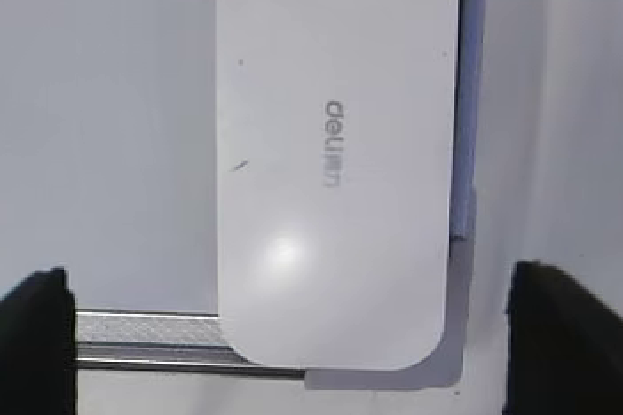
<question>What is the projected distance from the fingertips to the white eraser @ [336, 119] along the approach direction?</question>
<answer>104 millimetres</answer>
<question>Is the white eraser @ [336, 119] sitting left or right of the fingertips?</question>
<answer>right</answer>
